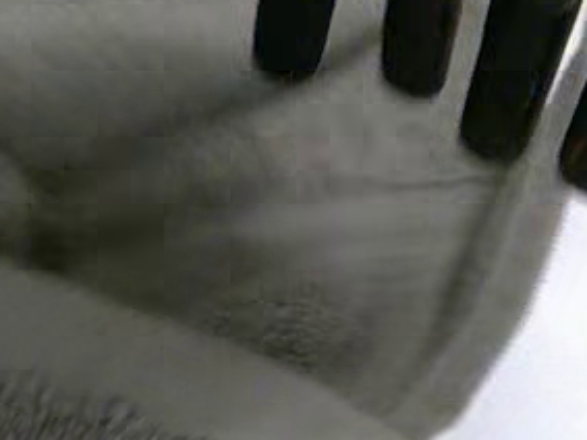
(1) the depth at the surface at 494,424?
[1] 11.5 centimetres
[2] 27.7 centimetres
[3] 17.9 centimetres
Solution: 2
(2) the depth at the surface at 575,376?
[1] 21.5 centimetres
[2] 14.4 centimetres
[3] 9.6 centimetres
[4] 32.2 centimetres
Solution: 4
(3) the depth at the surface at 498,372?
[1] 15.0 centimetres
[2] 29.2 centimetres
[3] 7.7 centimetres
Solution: 2
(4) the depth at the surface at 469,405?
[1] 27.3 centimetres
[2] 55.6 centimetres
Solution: 1
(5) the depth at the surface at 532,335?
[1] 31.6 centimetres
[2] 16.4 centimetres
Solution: 1
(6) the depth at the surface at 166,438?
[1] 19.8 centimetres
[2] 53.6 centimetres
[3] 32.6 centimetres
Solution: 1
